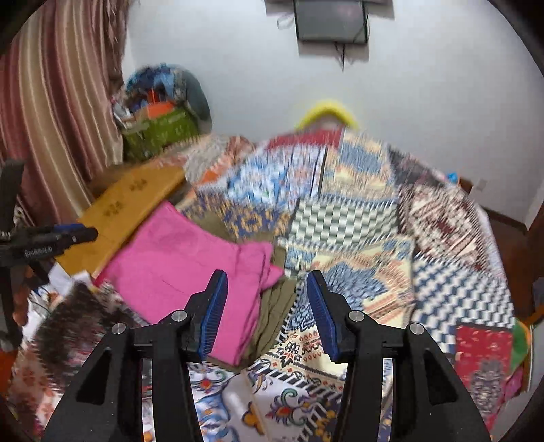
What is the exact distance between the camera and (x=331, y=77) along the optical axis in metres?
0.985

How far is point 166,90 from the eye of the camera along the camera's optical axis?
1094 mm

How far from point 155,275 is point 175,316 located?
20.8 cm

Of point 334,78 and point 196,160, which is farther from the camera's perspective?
point 334,78

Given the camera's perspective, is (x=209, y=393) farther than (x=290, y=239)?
No

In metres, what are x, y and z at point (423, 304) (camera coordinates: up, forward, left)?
(-0.098, 0.196, -0.200)

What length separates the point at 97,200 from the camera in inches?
22.77

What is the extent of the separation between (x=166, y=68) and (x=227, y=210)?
4.496 ft

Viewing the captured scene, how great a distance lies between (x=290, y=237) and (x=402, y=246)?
19.2cm

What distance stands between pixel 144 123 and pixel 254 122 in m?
0.767

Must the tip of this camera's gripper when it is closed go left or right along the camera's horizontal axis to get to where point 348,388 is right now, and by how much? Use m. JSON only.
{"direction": "right", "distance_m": 0.023}

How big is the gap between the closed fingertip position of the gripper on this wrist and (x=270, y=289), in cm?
14.1

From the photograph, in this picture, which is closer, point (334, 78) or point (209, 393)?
point (209, 393)

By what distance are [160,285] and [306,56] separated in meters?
1.353

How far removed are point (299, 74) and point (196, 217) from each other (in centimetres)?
119.1

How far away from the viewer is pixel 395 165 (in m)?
0.457

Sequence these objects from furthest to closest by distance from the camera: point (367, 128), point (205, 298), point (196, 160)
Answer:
point (367, 128) > point (196, 160) > point (205, 298)

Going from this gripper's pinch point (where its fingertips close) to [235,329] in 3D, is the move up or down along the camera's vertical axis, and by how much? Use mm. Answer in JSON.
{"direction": "down", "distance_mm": 69}

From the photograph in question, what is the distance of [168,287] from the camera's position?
0.767 ft

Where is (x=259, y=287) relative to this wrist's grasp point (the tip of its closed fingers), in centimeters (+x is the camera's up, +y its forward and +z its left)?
(-3.3, 10.5, 0.8)

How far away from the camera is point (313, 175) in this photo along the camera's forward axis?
0.457 metres

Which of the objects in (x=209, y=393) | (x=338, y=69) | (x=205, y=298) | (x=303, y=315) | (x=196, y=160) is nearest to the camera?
(x=205, y=298)

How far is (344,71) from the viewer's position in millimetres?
927

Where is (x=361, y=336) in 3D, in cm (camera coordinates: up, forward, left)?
(-3.9, 6.1, -3.4)

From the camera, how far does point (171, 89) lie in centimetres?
109.7

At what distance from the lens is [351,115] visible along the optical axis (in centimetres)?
110.9

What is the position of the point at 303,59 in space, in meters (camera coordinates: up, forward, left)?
(1.008, 0.956, -0.230)
